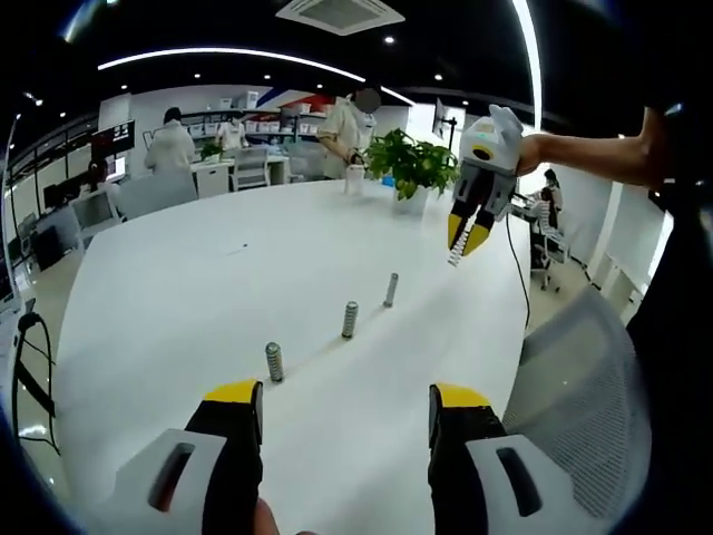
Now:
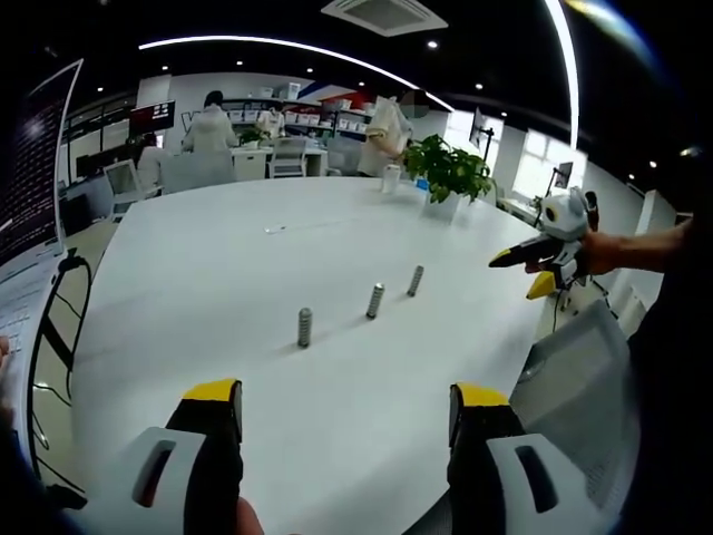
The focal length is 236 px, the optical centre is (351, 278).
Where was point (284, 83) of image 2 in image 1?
[243, 92]
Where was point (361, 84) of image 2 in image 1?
[319, 86]
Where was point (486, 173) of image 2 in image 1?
[453, 163]
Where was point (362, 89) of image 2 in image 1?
[321, 91]
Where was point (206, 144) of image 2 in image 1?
[168, 162]
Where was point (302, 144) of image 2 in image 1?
[263, 153]
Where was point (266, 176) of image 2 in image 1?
[230, 189]
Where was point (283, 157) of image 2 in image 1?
[245, 168]
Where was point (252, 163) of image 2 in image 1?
[214, 177]
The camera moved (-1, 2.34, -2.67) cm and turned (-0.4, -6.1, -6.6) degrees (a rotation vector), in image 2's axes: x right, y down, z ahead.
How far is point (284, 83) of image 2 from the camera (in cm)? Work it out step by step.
Match in image 1: (243, 92)
Lens distortion: too large to triangulate
Depth ≈ 409.8 cm
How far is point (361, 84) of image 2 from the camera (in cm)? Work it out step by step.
Match in image 1: (319, 86)
Lens distortion: too large to triangulate
Depth ≈ 477.4 cm
